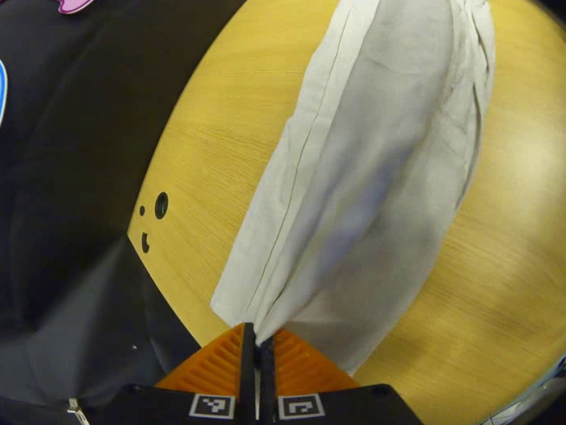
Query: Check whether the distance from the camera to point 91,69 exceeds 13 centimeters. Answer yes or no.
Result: yes
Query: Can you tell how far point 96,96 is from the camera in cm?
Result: about 34.0 centimeters
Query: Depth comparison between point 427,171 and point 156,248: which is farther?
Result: point 156,248
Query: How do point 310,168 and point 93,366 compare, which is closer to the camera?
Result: point 310,168
